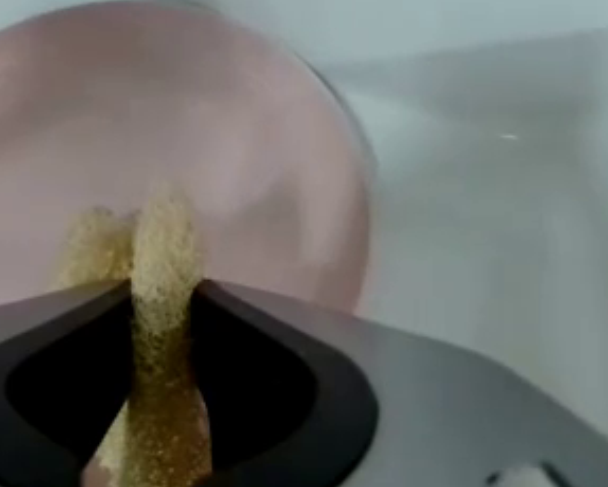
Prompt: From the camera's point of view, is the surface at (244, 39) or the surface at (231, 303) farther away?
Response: the surface at (244, 39)

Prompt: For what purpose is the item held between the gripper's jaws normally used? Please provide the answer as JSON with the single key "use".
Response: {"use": "scrubbing and cleaning dishes"}

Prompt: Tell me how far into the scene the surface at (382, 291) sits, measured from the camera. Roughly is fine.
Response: approximately 7 inches

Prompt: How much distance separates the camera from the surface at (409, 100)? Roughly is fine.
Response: approximately 6 inches

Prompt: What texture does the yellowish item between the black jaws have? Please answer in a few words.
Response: Porous and mesh-like

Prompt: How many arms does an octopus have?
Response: An octopus has eight arms.

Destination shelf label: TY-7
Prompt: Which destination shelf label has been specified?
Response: The specified destination shelf label is TY-7.

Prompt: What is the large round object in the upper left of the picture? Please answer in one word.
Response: Plate

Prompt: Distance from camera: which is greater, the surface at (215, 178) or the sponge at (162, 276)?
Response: the surface at (215, 178)

